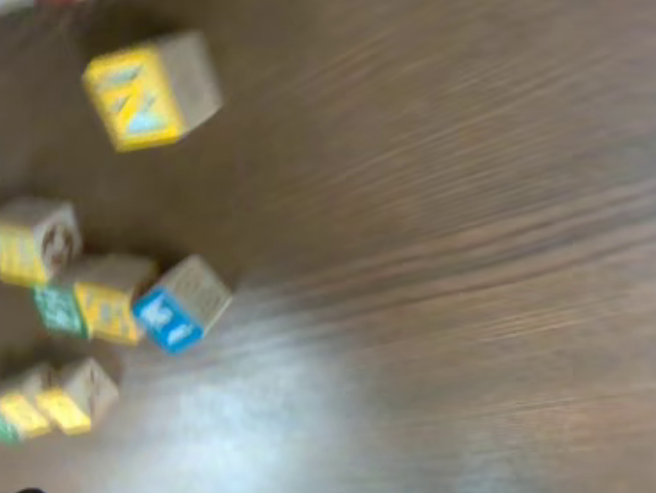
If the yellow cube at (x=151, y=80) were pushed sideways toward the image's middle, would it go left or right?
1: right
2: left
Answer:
1
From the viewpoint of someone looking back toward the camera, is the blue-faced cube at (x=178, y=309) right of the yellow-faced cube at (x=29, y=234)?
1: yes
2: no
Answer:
2
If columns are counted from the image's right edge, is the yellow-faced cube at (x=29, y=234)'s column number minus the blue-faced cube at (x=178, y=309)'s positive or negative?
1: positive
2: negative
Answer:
1
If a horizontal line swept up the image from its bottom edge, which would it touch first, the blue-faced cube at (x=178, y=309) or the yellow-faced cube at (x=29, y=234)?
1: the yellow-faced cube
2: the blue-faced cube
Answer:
2
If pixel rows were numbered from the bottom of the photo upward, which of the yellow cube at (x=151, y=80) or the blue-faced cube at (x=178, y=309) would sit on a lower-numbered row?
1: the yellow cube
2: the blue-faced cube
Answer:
2
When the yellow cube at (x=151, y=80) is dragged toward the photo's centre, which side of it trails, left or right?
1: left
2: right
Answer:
1
